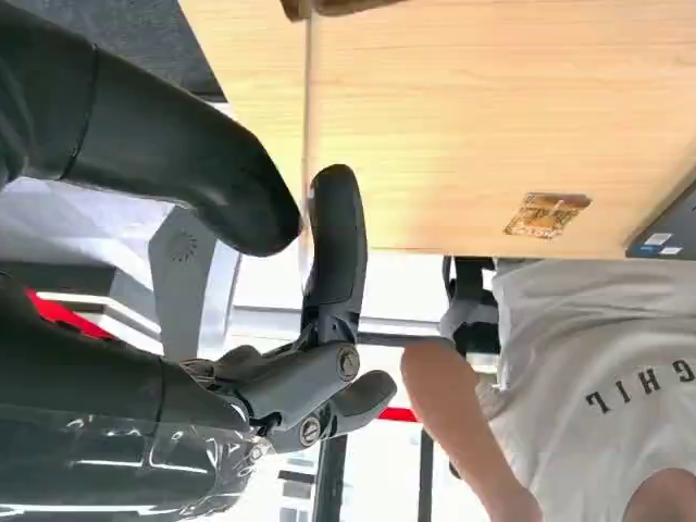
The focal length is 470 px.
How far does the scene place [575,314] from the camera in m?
0.79

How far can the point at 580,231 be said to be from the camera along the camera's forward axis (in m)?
0.53

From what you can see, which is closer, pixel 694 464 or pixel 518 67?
pixel 518 67

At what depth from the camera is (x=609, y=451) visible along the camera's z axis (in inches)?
26.50

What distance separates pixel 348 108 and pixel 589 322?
59.5 centimetres

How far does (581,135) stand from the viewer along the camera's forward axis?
37.6 centimetres

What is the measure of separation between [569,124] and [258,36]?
23.8cm

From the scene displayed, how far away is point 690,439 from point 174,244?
122.9cm

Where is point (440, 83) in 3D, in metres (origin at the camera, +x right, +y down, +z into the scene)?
(0.065, -0.126, 0.339)

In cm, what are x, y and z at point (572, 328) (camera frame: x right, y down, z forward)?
(35.8, 10.9, 78.1)

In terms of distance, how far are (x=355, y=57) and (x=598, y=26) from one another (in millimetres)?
147

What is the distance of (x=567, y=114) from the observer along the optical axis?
356 mm

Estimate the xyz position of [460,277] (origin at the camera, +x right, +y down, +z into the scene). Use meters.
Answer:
(0.228, 0.035, 0.986)

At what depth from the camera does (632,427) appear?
0.68 m

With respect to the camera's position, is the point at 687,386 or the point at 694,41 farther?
the point at 687,386

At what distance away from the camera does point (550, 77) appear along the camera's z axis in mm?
323

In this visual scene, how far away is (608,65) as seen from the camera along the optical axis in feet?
1.02

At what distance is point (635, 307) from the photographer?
762 mm

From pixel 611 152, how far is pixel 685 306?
0.51 m

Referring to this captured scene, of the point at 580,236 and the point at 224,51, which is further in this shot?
the point at 580,236

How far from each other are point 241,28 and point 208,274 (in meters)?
1.04

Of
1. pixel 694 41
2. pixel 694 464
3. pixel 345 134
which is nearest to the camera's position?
pixel 694 41

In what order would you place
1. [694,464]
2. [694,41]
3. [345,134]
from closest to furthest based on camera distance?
1. [694,41]
2. [345,134]
3. [694,464]
